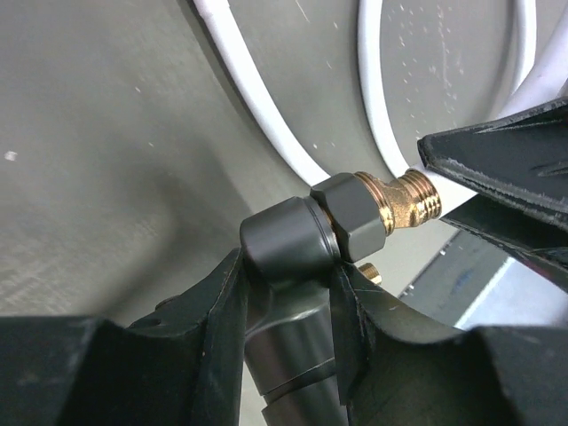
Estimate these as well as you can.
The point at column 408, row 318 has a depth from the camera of 8 cm.
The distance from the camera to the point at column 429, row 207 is 13 cm.
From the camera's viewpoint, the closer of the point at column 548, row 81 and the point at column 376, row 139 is the point at column 548, row 81.
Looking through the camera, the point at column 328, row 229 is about 11 cm away.
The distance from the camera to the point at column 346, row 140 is 26 cm.
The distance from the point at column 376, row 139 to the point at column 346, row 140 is 3 cm.
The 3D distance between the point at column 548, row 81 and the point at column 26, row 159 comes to 23 cm.
